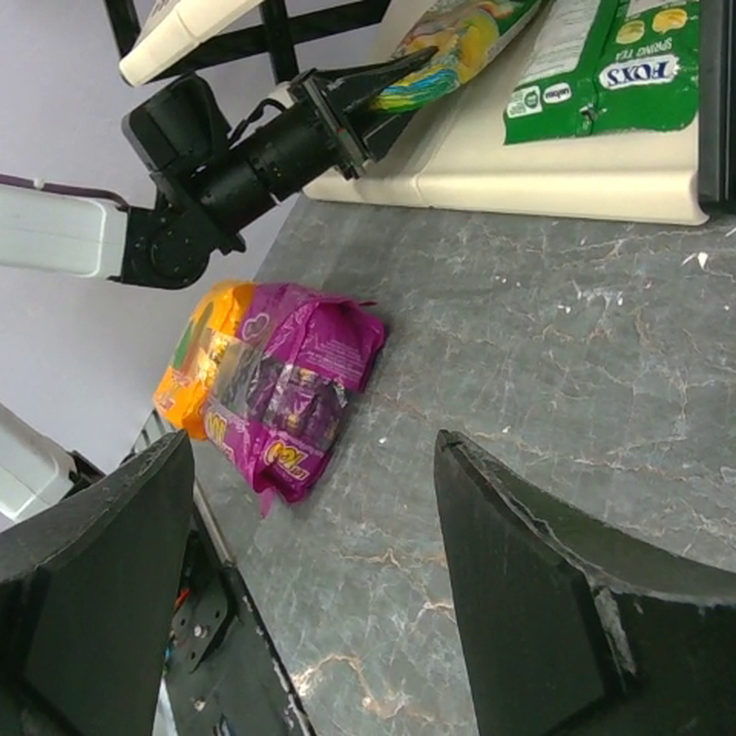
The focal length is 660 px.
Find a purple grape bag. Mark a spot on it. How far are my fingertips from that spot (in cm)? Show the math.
Where the fingertips would meet: pixel (311, 445), depth ≈ 15.0 cm
Purple grape bag: pixel (301, 353), depth ≈ 47.2 cm
Forward = object depth − fingertip depth = 47.2 − 15.0 = 32.2 cm
Right of the fingertips ≈ -1.1 cm
Down from the fingertips ≈ -2.9 cm
Straight-line distance = √(forward² + right² + down²) = √(32.2² + (-1.1)² + (-2.9)²) = 32.3 cm
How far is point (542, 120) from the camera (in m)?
0.395
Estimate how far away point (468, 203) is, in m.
0.458
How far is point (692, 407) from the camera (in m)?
0.285
